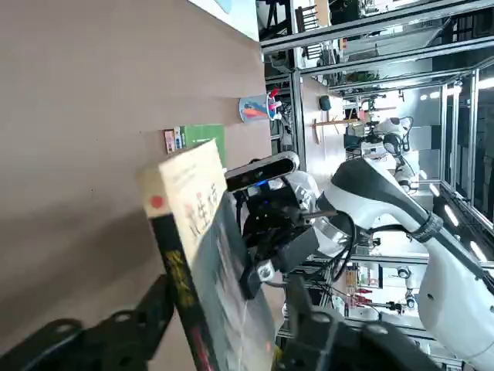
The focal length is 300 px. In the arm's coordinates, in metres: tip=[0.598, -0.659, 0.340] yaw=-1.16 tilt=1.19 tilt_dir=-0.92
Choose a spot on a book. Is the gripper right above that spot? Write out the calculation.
Book: at (209, 256)
Going straight down, the gripper lands at: (218, 285)
Offset right in the image ≈ -0.004 m
Offset up in the image ≈ 0.015 m
Image right, in the arm's axes = (cos(yaw), sin(yaw)) = (cos(-1.16), sin(-1.16)) = (0.399, -0.917)
Image up, in the arm's axes = (-sin(yaw), cos(yaw)) = (0.917, 0.399)
Move = offset right × image right + offset up × image up = -0.004 × (0.399, -0.917) + 0.015 × (0.917, 0.399) = (0.012, 0.010) m
Target = tip + move = (0.598, -0.659) + (0.012, 0.010) = (0.610, -0.649) m
Length of the move = √(0.012² + 0.010²) = 0.016 m
Lined up (within 0.02 m)? 0.016 < 0.02, so yes
